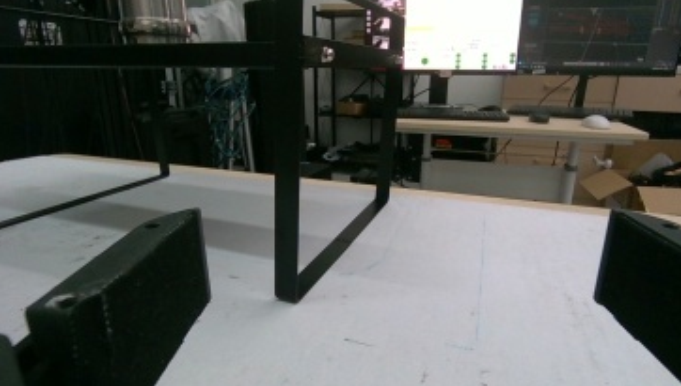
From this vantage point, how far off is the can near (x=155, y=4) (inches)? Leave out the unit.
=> 10.1
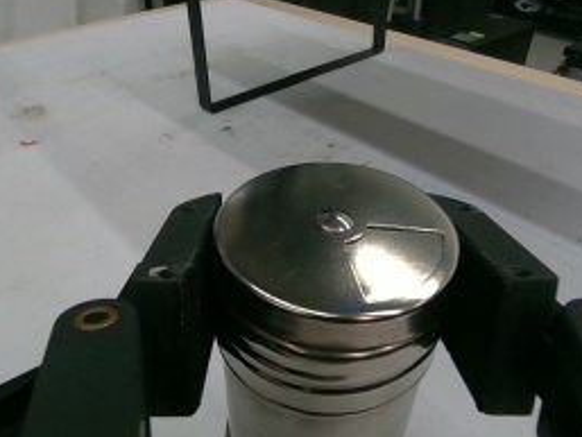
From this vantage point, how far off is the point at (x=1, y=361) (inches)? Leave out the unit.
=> 7.6
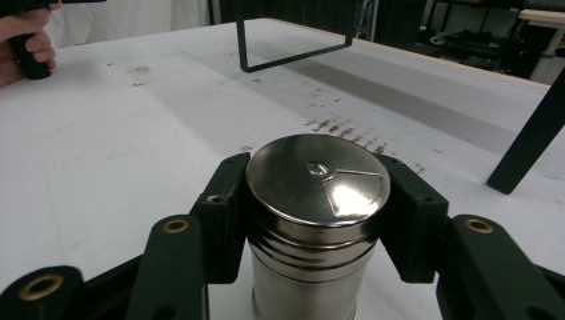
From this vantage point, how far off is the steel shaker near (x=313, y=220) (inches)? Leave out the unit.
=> 2.6
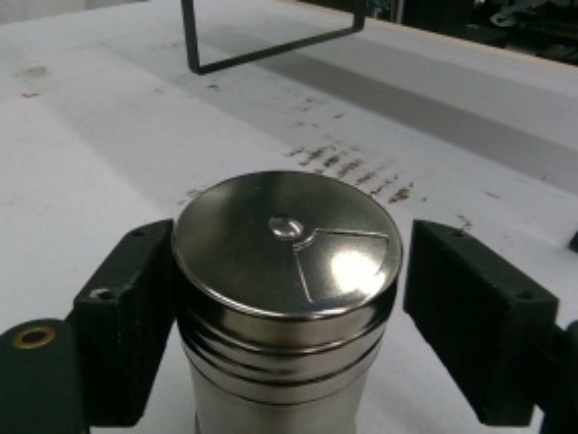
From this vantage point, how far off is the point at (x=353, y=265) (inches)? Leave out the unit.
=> 2.5
